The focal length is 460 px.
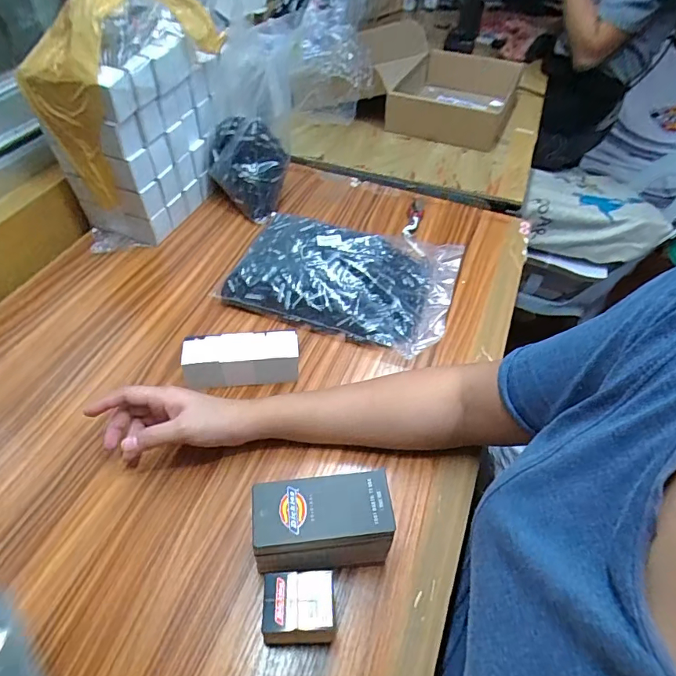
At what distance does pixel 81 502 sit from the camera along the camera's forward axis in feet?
1.374

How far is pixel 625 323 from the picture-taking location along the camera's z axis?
0.280 m

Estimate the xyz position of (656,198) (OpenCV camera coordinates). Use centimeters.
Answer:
(99.3, -43.5, 142.2)

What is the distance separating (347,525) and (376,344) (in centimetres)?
24.2

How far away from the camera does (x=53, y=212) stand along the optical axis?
663 millimetres

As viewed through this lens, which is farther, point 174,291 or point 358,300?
point 174,291

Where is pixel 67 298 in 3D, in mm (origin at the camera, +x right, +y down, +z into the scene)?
(-360, -53, 607)

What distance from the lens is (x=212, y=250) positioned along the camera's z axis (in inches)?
25.99

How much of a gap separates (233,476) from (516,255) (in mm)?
499

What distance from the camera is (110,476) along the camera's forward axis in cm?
43.6

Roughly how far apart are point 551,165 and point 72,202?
3.783 feet

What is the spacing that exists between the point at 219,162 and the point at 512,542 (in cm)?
63.4

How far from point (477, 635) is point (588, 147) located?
4.457 feet

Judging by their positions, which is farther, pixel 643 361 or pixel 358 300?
pixel 358 300

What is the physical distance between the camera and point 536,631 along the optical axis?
20.9cm

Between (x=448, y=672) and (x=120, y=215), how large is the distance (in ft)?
2.191

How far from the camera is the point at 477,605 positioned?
0.258 metres

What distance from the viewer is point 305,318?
559 mm

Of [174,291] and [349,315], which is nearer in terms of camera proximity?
[349,315]

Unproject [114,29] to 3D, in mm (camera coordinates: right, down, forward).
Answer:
(-243, -336, 495)

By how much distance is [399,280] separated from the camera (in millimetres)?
587

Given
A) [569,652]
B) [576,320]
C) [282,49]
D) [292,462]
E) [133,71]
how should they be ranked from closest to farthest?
[569,652] < [292,462] < [133,71] < [282,49] < [576,320]

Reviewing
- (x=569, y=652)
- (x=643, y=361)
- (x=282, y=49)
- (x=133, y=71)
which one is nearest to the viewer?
(x=569, y=652)
